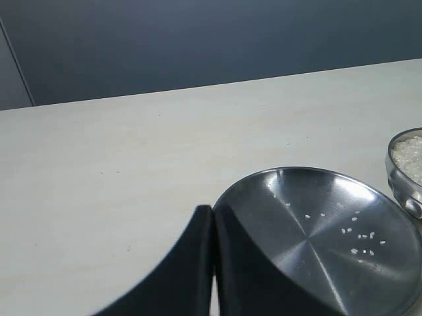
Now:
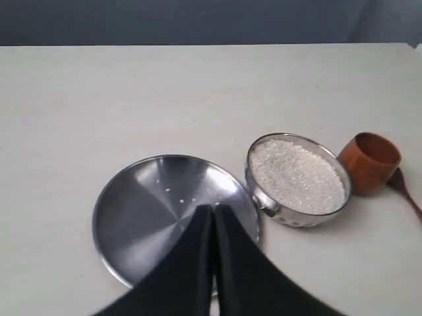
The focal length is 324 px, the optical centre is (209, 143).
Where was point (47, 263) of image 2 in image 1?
hidden
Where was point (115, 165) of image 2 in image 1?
[227, 183]
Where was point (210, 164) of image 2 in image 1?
[335, 174]
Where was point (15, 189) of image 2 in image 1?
[131, 208]
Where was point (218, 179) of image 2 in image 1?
[349, 191]
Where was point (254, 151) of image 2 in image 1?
[395, 149]
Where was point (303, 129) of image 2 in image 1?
out of view
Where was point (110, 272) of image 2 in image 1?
hidden
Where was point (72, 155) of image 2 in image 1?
[182, 175]
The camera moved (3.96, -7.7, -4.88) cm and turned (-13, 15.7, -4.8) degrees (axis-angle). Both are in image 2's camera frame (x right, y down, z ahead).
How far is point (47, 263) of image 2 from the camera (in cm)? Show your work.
Same point in image 1: hidden, so can't triangulate
Depth by eye ≈ 35.0 cm
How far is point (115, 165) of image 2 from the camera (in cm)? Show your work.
Same point in image 1: (227, 183)
Lens distortion: small
Corrected for the turn = (227, 183) rotated by (13, -15.7, 4.8) degrees = (136, 106)
Parallax in y = 106 − 165 = -59 px
Pixels from centre = 106 − 143 = -37 px
Depth = (focal length × move down − pixels from centre × move ahead) / parallax = (324 × (-7.7) − (-37) × (-4.88)) / (-59) = (-2494.8 − 180.56) / (-59) = -2675.36 / (-59) = 45.3 cm
